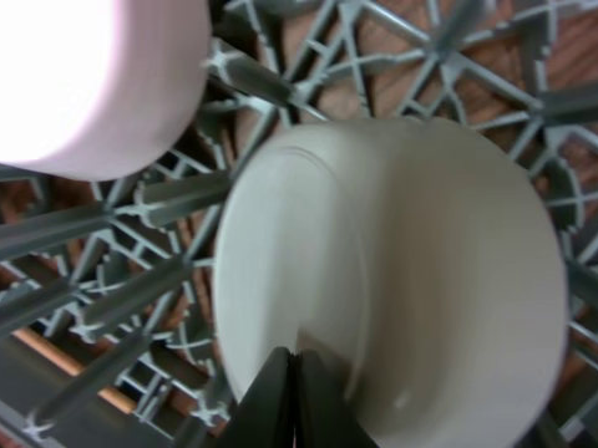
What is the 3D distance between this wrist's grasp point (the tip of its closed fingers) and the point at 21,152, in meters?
0.12

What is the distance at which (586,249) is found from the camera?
182 mm

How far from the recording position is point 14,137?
0.14 m

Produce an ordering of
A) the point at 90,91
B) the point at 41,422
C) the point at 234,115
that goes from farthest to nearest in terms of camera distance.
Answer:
the point at 234,115
the point at 41,422
the point at 90,91

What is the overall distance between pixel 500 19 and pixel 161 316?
0.741ft

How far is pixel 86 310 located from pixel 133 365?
100 mm

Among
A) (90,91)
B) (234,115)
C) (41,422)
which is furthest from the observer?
(234,115)

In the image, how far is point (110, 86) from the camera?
13.8 centimetres

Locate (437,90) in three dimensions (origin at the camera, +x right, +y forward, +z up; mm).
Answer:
(64, 185, 61)

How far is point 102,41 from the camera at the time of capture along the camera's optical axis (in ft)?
0.43

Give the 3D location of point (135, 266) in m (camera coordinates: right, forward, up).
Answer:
(-0.094, 0.230, -0.025)

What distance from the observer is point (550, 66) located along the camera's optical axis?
0.18 m

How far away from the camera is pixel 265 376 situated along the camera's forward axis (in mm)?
77

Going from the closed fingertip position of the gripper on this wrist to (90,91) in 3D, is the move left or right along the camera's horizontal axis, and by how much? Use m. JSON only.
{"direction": "left", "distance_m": 0.069}

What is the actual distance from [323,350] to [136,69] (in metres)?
0.12

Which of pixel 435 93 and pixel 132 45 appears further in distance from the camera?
pixel 435 93

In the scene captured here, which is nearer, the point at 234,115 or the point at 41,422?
the point at 41,422

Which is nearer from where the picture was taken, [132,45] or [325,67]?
[132,45]

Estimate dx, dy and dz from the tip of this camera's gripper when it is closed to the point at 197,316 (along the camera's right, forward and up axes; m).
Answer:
(-0.053, 0.122, -0.016)

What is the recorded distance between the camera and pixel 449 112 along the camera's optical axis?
0.605 feet

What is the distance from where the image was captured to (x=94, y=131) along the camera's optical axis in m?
0.14

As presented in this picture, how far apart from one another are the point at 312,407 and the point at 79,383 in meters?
0.17

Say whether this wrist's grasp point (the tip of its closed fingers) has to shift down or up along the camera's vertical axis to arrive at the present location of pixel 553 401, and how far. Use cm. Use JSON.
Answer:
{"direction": "down", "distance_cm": 5.5}

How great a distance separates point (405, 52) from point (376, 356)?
0.472 feet

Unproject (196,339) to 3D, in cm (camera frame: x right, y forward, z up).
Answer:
(-5.3, 20.9, -6.0)

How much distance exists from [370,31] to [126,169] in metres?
0.13

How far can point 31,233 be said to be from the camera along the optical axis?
0.17 meters
